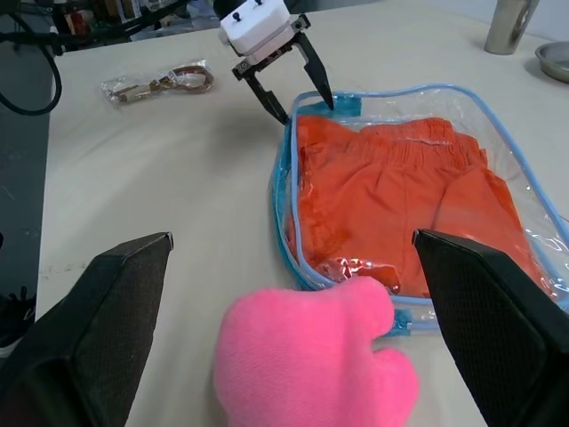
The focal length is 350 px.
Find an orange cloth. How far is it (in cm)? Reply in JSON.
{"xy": [378, 182], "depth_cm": 28.8}
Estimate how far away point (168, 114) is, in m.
0.448
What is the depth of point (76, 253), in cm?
28.5
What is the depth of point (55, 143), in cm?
39.6
